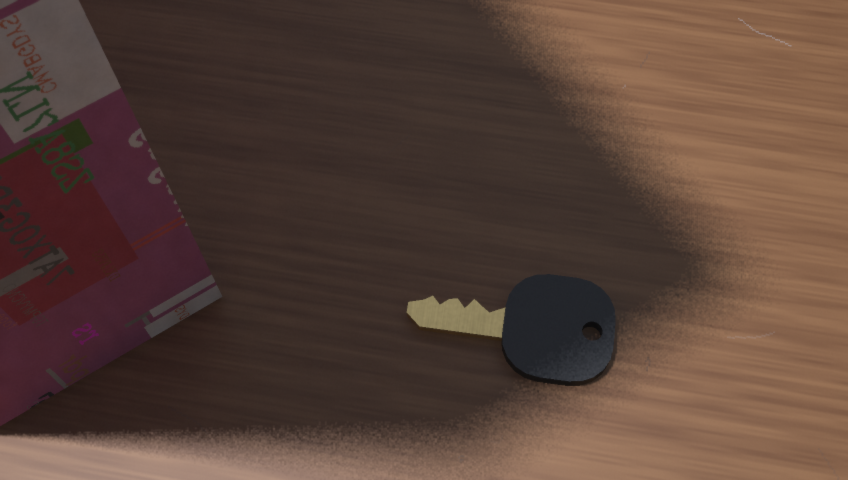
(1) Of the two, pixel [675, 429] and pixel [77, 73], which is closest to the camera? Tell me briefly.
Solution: Pixel [77, 73], it seems.
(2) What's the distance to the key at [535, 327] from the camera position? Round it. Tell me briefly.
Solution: Somewhere near 8 in.
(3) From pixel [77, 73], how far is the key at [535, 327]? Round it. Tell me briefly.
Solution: ~4 in
